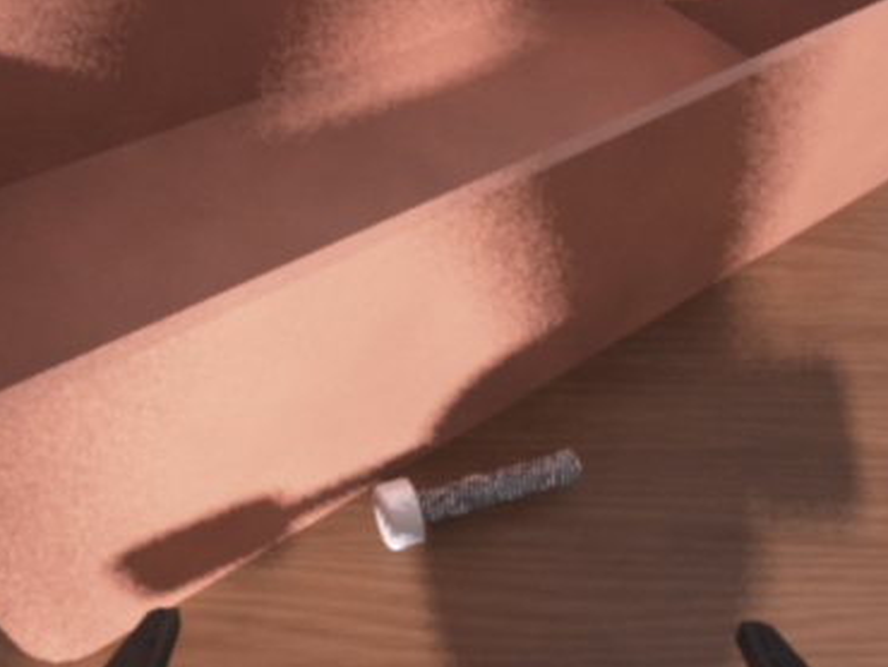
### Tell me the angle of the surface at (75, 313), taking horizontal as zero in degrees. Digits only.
0

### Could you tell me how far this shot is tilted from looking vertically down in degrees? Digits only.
41

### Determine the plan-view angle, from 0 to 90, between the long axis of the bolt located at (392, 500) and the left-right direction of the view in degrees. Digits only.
21

